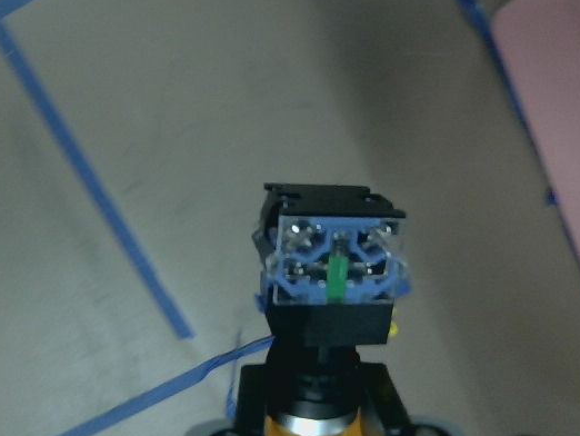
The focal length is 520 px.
depth from camera for point <500, 111>
Round it. Write numbers in words.
=> thirty centimetres
What is the direct line distance between point <38, 135> and point <500, 111>? Round it. Write numbers in words.
=> twenty-six centimetres
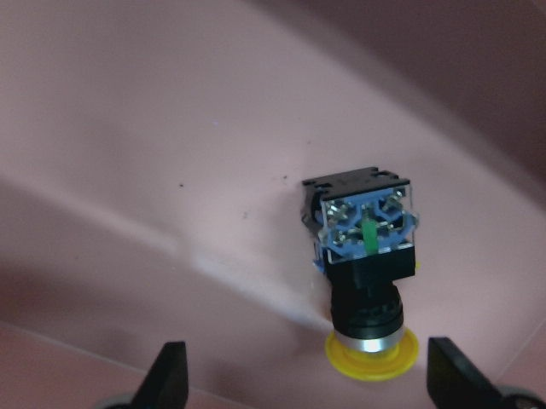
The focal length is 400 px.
depth from camera for point <376, 340>
Round it. Write numbers in words.
=> fifteen centimetres
What is the direct line distance between point <376, 340> and point <424, 381>? Round it. Write numbers in words.
=> eight centimetres
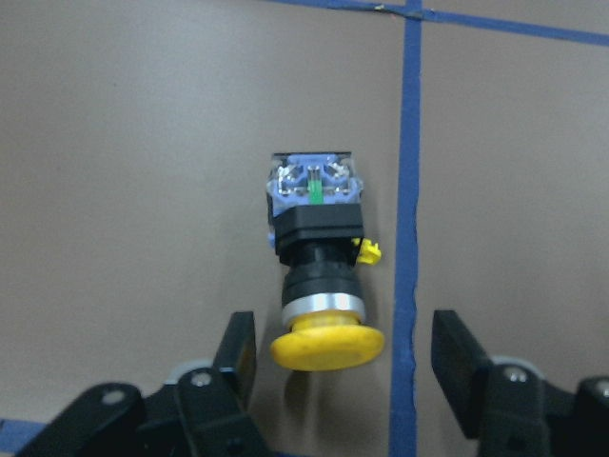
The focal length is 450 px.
depth from camera for point <562, 427>
Round it. Write numbers in words.
=> ten centimetres
What is the direct line distance between point <105, 430> and point <562, 427>? Round it. Write numbers in words.
=> ten centimetres
